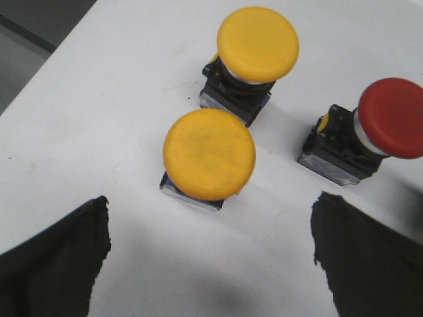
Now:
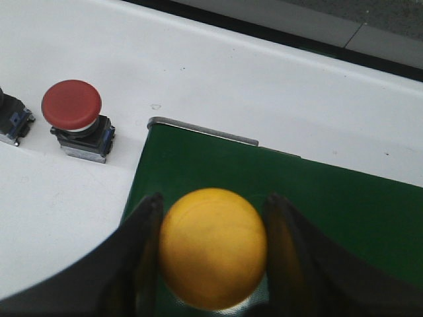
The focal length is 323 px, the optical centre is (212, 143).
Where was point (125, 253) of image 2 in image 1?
on the gripper
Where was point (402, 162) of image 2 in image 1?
out of view
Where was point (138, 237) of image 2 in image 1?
on the gripper
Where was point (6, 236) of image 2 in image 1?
[218, 250]
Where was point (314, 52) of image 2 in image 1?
out of view
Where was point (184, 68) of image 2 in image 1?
out of view
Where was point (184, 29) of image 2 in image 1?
out of view
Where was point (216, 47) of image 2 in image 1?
out of view
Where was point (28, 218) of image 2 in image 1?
[245, 233]
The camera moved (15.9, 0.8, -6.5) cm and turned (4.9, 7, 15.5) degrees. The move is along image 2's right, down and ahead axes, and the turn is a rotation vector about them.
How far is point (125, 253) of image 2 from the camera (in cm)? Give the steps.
In image 1: it moves with the camera, so can't triangulate
Depth by eye ≈ 7.9 cm
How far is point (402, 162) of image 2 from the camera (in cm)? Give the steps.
In image 1: out of view, so can't triangulate
Depth by eye ≈ 32.6 cm
